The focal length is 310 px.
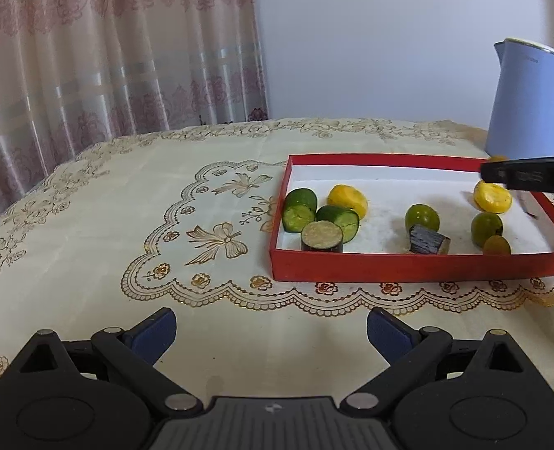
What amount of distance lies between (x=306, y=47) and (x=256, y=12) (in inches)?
10.94

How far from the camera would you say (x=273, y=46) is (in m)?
1.17

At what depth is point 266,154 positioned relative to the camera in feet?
1.56

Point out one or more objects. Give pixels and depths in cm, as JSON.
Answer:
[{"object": "dark wedge", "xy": [427, 240], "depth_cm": 22.4}, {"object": "tabletop", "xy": [110, 251], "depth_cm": 29.8}, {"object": "curtain", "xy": [89, 53], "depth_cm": 65.8}, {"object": "green round fruit", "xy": [422, 218], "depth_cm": 25.4}, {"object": "dark-skinned round slice", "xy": [322, 237], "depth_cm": 23.6}, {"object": "yellow fruit", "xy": [346, 201], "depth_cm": 29.8}]

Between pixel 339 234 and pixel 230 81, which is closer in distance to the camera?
pixel 339 234

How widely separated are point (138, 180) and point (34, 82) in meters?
0.55

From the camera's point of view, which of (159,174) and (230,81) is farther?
(230,81)

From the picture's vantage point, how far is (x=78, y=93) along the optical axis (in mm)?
706

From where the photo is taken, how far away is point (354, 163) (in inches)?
14.74

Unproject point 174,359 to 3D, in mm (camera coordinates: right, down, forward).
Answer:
(-71, 92, 190)

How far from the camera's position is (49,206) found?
0.41 m

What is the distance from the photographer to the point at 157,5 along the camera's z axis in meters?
0.75

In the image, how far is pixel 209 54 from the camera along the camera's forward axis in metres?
1.06

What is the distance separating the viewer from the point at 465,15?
785 mm

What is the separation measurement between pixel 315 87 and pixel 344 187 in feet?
3.47

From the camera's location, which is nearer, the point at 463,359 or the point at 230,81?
the point at 463,359

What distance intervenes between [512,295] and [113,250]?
39.3 cm

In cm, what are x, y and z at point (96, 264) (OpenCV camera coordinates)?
(-18.8, 4.0, 28.2)
